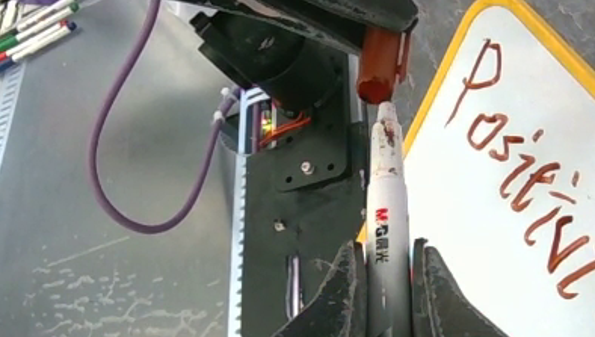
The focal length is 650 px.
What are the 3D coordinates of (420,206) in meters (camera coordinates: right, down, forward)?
(0.066, 0.020, 0.341)

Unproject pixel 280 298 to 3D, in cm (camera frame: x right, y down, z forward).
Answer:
(-1.2, 10.2, 51.8)

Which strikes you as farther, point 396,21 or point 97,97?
point 97,97

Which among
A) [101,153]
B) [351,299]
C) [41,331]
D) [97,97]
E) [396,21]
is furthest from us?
[97,97]

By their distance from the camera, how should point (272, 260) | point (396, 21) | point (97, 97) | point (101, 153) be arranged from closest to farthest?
1. point (396, 21)
2. point (272, 260)
3. point (101, 153)
4. point (97, 97)

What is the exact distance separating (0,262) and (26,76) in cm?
25.7

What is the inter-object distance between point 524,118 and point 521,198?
0.035 m

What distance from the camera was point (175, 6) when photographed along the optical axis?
759 millimetres

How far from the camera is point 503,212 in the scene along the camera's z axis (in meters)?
0.283

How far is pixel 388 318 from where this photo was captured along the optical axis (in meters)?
0.098

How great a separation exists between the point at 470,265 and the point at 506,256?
0.088ft

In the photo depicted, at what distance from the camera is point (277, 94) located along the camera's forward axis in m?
0.562

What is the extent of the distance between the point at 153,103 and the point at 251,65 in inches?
9.72

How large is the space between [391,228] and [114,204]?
571 mm

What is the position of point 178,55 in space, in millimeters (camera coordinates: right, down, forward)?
(-123, -121, 733)

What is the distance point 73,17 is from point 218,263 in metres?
0.464

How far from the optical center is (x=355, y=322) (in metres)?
0.099

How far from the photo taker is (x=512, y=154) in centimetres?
27.7

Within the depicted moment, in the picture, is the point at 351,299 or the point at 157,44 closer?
the point at 351,299

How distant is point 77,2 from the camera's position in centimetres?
89.5

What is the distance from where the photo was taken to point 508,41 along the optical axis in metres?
0.276

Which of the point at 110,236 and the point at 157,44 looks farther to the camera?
the point at 157,44

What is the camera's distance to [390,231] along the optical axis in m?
0.146
